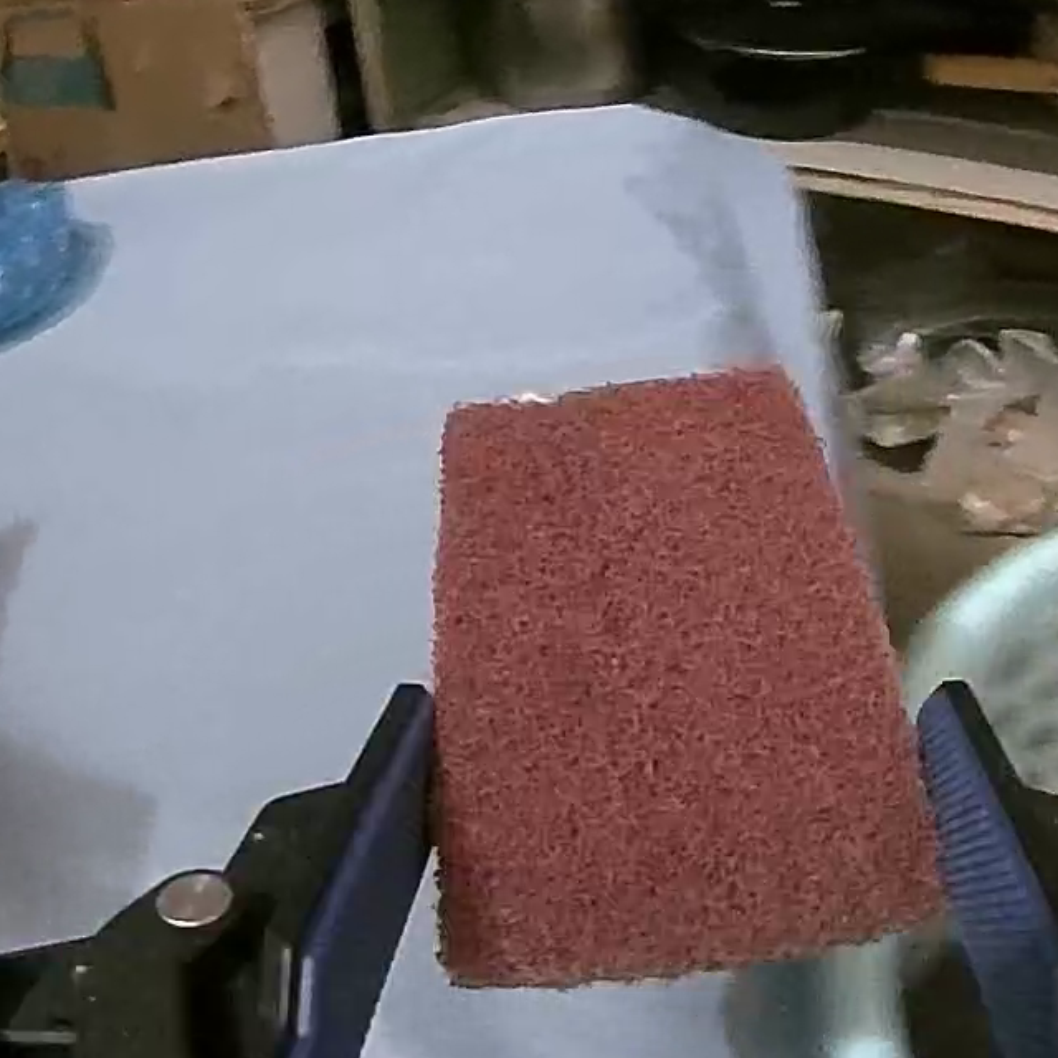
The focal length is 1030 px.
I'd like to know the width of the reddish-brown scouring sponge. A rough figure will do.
51mm
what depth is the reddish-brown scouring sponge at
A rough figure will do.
105mm
